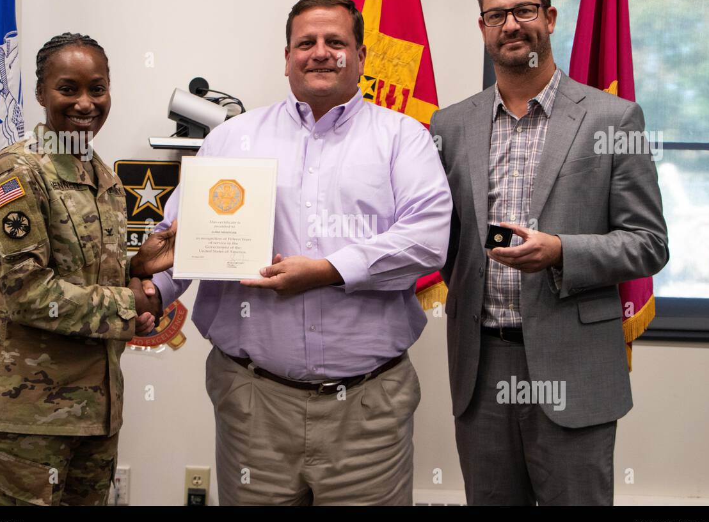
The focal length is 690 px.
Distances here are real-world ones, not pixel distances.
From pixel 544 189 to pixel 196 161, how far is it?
97 cm

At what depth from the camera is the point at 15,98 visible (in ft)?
9.39

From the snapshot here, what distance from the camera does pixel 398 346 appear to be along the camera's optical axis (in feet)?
6.16

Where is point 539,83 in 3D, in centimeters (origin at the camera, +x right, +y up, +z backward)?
(56, 53, -208)

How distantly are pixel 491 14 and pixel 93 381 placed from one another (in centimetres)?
151

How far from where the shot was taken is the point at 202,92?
10.1 feet

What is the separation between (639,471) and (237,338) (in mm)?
2343

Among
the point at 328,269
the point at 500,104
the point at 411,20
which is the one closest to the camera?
the point at 328,269

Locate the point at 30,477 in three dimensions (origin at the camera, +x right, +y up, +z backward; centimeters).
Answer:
(-79, -53, -168)

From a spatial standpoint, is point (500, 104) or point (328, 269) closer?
point (328, 269)

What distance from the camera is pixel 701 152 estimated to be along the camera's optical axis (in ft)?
11.4

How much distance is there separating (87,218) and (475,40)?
84.5 inches

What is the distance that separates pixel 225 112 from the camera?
116 inches

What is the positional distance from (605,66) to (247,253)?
179cm

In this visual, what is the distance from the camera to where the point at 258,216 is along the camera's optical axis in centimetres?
181

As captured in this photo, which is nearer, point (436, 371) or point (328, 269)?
point (328, 269)

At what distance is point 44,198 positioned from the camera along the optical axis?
169cm

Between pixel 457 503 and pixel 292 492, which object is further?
pixel 457 503

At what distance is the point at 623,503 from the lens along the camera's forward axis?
3.24 m

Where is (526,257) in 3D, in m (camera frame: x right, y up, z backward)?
(0.45, 0.01, -1.82)

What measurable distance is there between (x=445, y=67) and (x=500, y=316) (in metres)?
1.62

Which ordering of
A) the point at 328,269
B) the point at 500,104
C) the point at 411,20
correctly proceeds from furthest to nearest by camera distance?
the point at 411,20
the point at 500,104
the point at 328,269

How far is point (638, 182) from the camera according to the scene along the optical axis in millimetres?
1954
